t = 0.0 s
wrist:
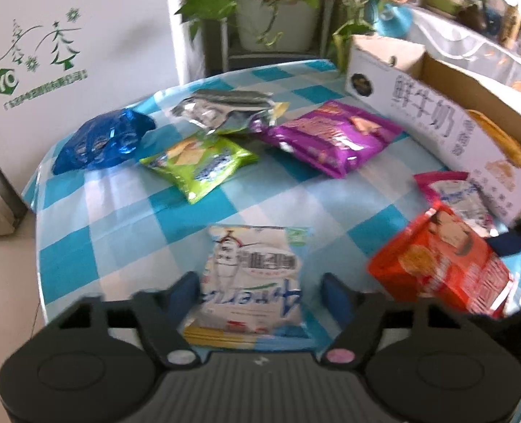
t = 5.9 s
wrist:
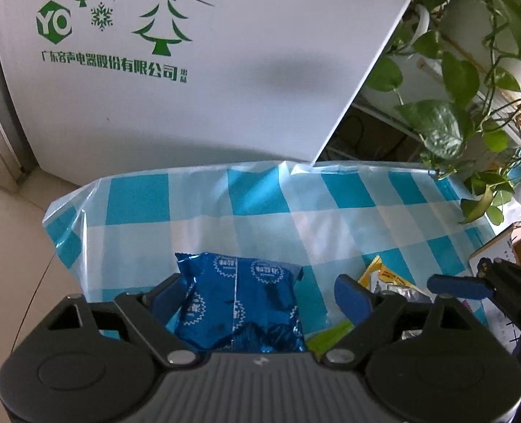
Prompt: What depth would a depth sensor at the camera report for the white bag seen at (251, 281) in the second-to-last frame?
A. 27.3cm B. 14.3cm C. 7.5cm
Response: B

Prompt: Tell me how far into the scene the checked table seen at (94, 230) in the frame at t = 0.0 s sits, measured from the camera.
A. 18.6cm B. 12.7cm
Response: A

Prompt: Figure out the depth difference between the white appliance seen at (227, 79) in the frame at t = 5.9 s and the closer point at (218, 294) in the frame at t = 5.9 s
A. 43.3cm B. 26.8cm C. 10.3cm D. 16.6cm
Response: C

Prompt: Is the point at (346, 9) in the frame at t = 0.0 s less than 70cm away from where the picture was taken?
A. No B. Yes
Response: B

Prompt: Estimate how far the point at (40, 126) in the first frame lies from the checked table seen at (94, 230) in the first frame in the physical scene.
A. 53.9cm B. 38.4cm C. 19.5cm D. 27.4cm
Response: B

